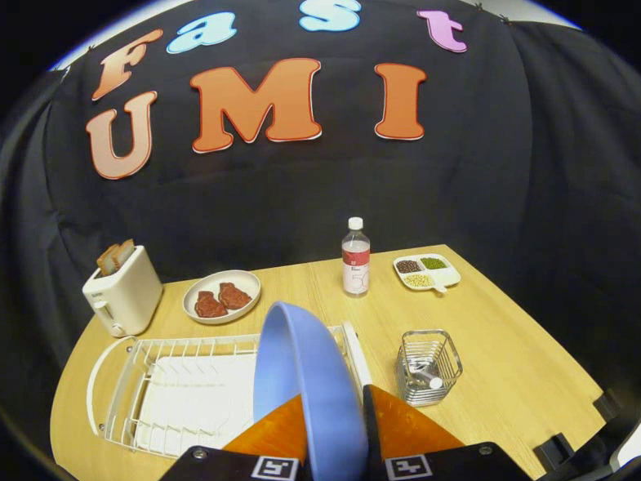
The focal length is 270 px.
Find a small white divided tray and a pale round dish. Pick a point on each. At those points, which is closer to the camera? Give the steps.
Small white divided tray: at (427, 272), depth ≈ 63.5 cm
Pale round dish: at (221, 296), depth ≈ 57.5 cm
Compare the depths: 57.5 < 63.5
Closer: pale round dish
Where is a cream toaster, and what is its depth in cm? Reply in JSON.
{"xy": [123, 296], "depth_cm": 40.7}
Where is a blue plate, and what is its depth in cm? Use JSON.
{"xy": [304, 382], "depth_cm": 9.8}
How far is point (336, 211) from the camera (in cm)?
74.8
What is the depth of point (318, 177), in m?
0.680
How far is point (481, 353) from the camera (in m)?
0.411
